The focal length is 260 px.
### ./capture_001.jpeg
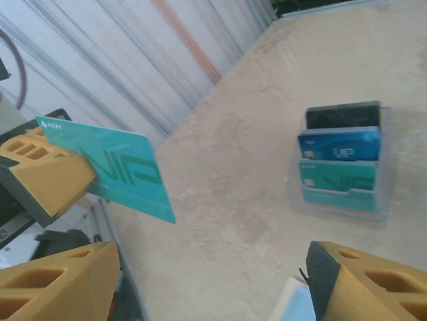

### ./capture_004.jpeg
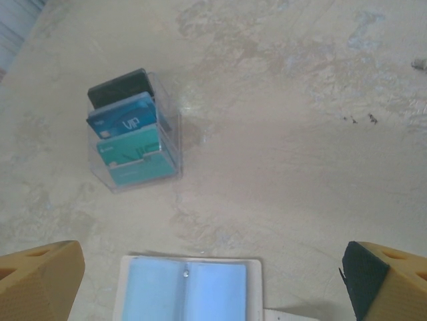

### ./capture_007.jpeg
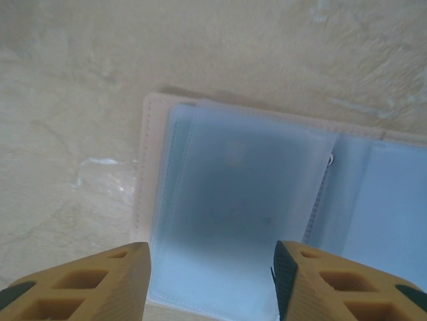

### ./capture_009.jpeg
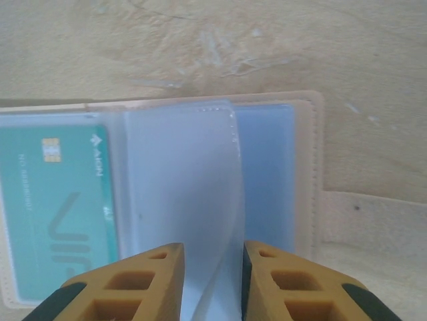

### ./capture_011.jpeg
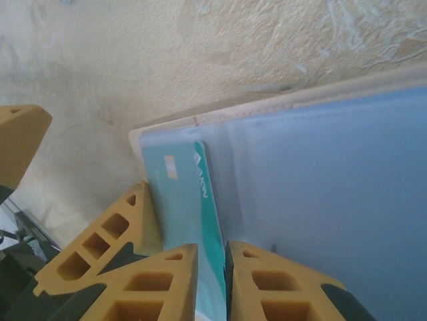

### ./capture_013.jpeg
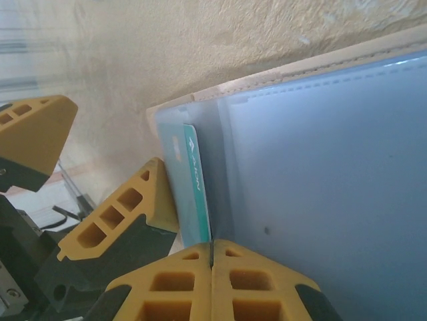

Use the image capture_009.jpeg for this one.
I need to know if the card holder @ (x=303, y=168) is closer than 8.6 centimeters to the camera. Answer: no
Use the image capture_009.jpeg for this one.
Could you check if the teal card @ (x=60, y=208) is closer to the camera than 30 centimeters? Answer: yes
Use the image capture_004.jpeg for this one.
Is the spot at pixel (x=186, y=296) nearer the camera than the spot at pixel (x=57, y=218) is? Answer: yes
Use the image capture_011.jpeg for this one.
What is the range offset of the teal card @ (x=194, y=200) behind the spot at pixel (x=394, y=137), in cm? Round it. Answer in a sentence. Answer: I'd say 5 centimeters.
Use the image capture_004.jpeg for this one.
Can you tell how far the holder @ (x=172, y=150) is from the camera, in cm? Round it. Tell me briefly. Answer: 31 centimeters or so.
